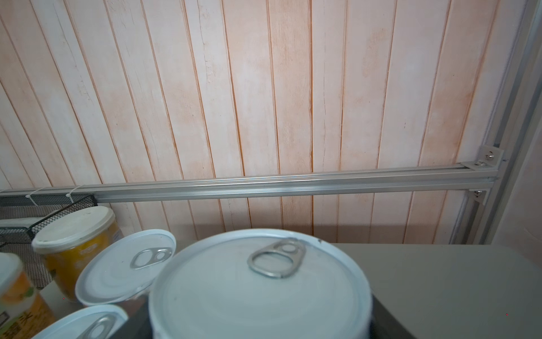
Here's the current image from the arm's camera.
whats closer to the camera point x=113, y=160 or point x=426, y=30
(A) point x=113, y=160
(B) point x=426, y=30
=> B
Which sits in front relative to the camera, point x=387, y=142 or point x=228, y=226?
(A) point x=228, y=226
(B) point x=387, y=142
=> B
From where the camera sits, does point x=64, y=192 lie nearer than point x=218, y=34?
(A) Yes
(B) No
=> B
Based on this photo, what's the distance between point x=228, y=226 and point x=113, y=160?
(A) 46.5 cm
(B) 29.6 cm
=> B
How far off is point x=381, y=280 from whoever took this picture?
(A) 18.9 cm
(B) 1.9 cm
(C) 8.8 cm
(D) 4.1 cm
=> A
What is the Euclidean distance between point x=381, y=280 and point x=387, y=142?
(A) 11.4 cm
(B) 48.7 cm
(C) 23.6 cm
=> C
